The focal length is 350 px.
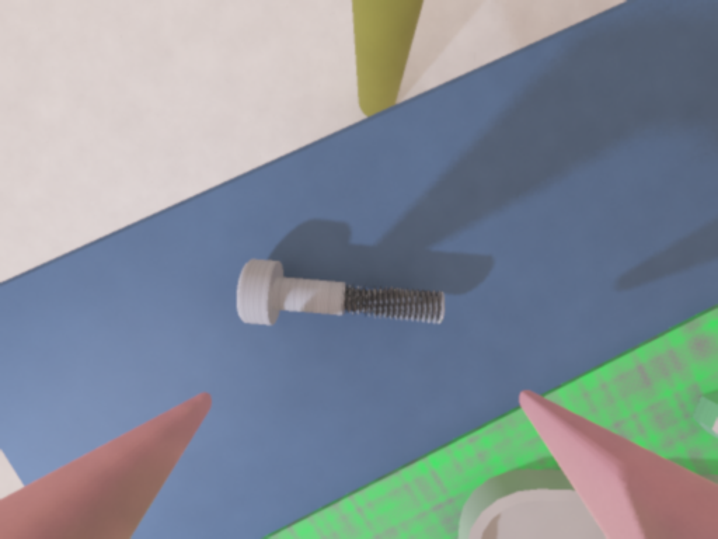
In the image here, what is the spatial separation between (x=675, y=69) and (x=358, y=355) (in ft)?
0.50

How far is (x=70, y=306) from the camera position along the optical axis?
5.54 inches

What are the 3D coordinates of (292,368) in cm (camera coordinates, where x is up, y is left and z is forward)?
(-4.0, 2.7, 14.3)

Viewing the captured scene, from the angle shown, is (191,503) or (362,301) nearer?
(362,301)

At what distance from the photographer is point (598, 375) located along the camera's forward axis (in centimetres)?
13.9

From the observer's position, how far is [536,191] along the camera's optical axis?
0.427 feet

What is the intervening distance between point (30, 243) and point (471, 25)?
121.4 centimetres

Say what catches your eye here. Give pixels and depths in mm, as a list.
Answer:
- bolt (326,296): 121 mm

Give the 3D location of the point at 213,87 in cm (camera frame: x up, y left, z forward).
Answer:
(43.3, 34.6, 83.9)

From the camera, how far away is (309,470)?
15.0 cm

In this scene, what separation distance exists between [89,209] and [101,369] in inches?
37.92

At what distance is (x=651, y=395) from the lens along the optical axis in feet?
0.46

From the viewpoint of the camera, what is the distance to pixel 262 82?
0.83 meters

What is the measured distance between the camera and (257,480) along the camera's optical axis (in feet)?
0.50

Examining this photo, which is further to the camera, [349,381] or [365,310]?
[349,381]

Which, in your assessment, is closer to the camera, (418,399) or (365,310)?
(365,310)

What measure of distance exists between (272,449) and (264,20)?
3.112 feet

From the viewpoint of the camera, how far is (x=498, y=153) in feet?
0.42
